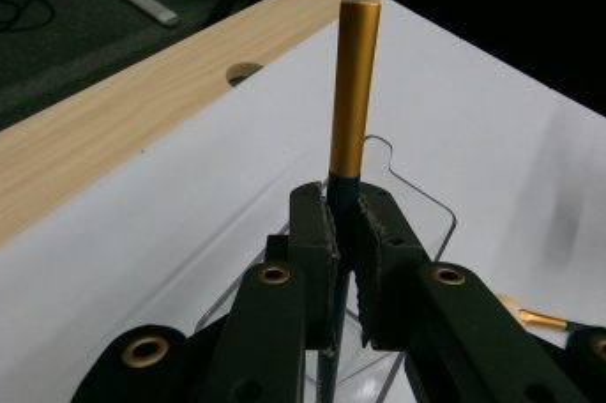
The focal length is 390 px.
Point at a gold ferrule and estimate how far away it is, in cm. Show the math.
Location: (359, 15)
Edge pixels: (348, 176), (360, 3)
Size in pixels = sqrt((360 - 348)^2 + (176 - 3)^2) = 173 px
Real size: about 3.8 cm
Distance = focal length * real size / size in pixels = 390 * 3.8 / 173 = 8.6 cm
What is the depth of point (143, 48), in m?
1.334
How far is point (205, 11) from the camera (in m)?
1.537
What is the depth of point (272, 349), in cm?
5.4
